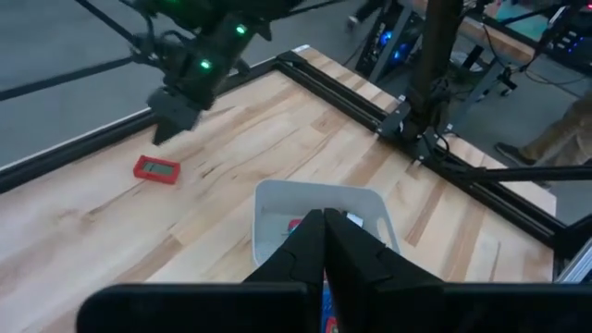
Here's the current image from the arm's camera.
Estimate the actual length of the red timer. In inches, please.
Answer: 3 inches
